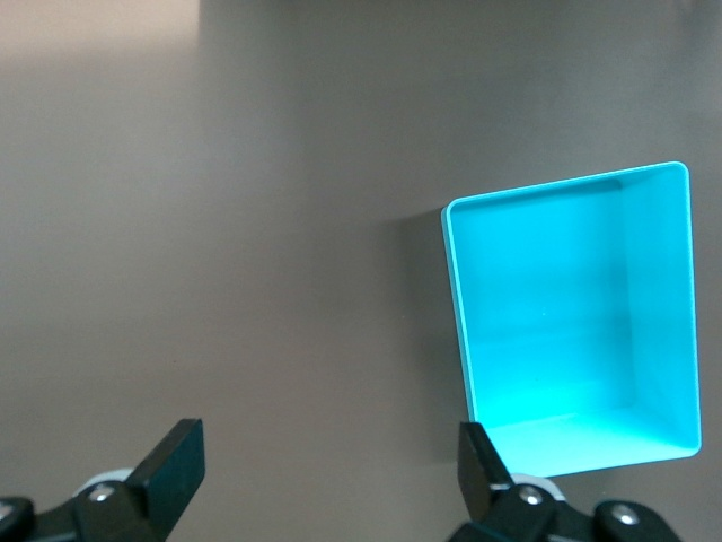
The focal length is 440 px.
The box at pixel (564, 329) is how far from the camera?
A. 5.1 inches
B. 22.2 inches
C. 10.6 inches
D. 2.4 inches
B
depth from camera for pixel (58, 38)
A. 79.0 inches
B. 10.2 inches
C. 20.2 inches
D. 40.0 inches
C
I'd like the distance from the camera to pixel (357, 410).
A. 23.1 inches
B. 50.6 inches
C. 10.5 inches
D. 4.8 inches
A
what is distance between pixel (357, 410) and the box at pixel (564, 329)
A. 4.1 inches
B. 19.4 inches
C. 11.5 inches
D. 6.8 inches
C
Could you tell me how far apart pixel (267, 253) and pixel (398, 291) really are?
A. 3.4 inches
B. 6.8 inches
B
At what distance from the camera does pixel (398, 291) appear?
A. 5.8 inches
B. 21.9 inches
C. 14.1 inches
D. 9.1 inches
B
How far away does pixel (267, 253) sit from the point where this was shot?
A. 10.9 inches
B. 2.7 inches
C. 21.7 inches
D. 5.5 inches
C
